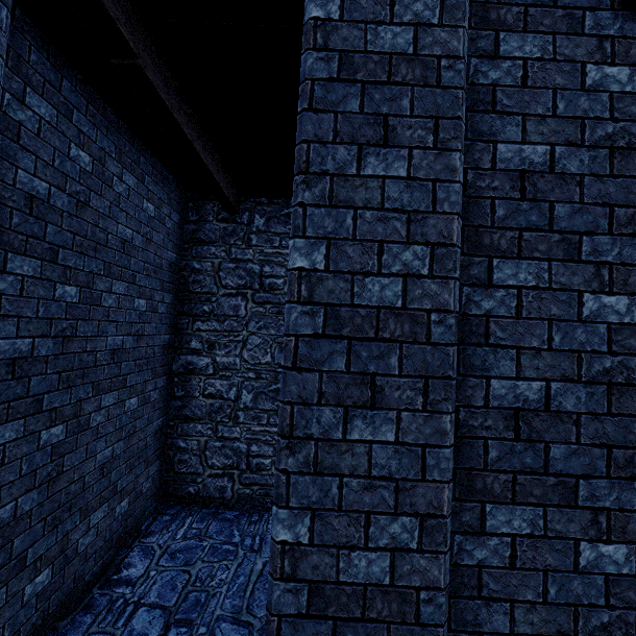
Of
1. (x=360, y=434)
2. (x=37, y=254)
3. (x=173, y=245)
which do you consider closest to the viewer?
(x=360, y=434)

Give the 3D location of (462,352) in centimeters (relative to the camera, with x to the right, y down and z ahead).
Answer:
(89, 21, 208)

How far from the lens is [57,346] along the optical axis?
3479mm

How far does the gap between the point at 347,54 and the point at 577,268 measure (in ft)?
6.29

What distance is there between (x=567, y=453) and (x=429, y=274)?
4.59 feet

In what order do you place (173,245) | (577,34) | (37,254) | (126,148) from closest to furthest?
(577,34) → (37,254) → (126,148) → (173,245)

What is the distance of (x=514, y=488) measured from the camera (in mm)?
2048

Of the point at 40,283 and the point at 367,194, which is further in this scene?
the point at 40,283

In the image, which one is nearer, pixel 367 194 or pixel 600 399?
pixel 367 194

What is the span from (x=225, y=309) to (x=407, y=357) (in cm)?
514

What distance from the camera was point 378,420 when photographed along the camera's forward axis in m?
1.86

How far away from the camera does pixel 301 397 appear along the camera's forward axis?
186 centimetres

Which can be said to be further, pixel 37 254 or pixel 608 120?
pixel 37 254

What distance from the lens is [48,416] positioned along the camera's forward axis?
11.2 feet

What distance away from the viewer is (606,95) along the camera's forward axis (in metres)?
2.16

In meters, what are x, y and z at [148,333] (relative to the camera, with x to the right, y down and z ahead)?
(-2.74, 0.24, 5.37)

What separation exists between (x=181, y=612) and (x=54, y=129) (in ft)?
18.0

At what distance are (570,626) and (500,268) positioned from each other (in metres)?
2.16

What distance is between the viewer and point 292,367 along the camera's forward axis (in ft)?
6.12

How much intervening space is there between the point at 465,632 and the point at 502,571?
411 millimetres

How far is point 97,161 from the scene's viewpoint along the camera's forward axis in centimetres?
389

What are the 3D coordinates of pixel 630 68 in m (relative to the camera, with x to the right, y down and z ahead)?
(2.03, -1.63, 2.17)

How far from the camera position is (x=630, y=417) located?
6.80 feet
